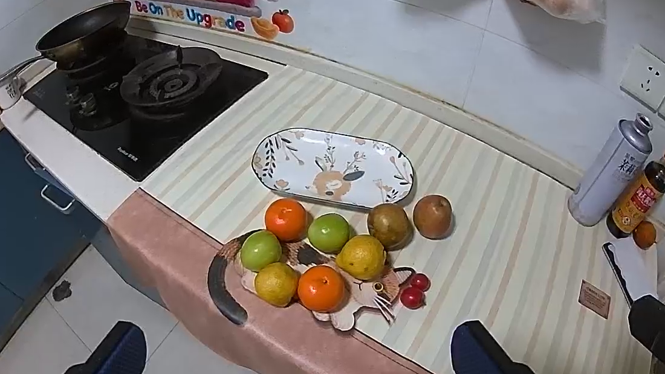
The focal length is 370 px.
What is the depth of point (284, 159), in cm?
65.7
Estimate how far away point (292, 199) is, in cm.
55.8
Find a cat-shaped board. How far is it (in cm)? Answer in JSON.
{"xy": [350, 309], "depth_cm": 49.9}
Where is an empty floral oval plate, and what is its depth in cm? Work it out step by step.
Position in the image: (334, 169)
Edges: (251, 155), (416, 185)
Apparent size = √((416 − 251)² + (185 − 155)²) = 168 px
Real size ≈ 28.6 cm
Depth = focal length × real size / apparent size = 370 × 28.6 / 168 = 63.0 cm
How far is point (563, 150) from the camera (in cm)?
58.2
